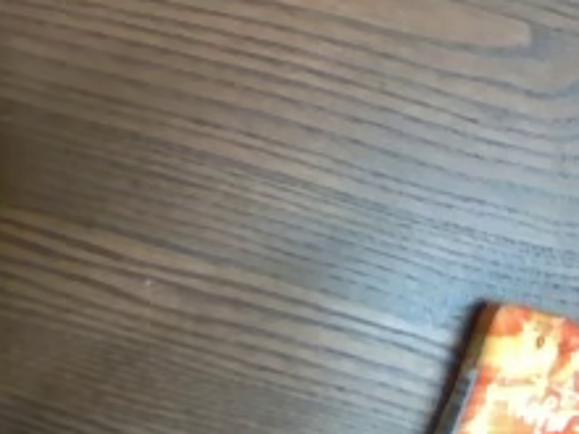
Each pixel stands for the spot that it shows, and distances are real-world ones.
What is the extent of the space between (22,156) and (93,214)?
0.119 ft

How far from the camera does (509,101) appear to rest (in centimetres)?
34.0

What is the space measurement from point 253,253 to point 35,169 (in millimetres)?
92

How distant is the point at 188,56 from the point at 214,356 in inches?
4.63

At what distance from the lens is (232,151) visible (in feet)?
1.099

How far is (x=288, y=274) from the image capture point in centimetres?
33.3

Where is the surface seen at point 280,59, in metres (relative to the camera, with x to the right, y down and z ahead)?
(-0.004, -0.061, 0.338)

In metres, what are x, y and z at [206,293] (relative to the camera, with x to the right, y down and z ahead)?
(-0.033, 0.030, 0.332)

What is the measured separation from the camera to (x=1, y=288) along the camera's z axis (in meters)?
0.329

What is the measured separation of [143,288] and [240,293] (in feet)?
0.125

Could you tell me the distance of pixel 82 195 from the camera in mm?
332

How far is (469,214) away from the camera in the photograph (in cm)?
33.7

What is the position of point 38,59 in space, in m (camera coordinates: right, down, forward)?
(-0.099, -0.062, 0.335)

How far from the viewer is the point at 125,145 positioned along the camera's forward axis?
13.14 inches

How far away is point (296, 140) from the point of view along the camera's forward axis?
0.336 m

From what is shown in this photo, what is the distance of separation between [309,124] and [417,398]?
11.4cm

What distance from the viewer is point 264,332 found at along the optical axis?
33.1cm

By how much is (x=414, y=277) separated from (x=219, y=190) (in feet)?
0.271
